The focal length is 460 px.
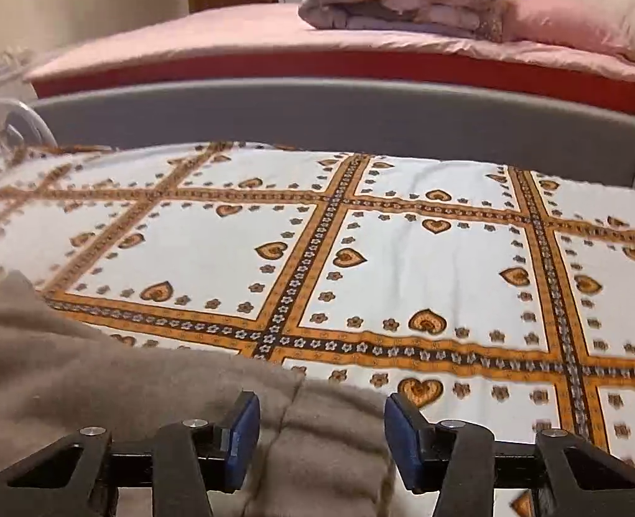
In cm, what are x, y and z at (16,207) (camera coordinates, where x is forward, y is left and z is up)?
(50.8, 38.8, 7.3)

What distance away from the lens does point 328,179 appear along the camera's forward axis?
0.49 meters

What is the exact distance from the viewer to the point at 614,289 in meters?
0.32

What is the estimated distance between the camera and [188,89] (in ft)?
3.63

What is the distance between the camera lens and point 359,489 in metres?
0.16

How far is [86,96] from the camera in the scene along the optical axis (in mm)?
1174

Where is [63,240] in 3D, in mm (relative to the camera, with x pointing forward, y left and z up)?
(425, 259, 22)

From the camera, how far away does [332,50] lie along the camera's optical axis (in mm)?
1045

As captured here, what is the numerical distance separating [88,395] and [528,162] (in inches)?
41.62

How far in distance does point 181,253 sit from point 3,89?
247.0cm

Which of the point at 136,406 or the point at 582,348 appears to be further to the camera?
the point at 582,348

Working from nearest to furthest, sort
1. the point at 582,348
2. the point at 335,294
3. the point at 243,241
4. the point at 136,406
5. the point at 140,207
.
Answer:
the point at 136,406 < the point at 582,348 < the point at 335,294 < the point at 243,241 < the point at 140,207

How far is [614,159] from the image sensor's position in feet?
3.12

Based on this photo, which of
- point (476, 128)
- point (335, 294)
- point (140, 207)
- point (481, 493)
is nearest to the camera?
point (481, 493)

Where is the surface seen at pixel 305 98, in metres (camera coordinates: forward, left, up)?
(1.056, 0.030, 0.379)

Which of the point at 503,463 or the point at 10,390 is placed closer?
the point at 503,463

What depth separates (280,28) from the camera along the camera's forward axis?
1275 mm

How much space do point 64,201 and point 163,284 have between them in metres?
0.26

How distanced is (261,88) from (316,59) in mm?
151

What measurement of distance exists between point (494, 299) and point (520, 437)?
0.12m

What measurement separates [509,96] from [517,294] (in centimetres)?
81.0

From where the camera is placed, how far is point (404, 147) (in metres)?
1.06

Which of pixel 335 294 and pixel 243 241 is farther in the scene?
pixel 243 241
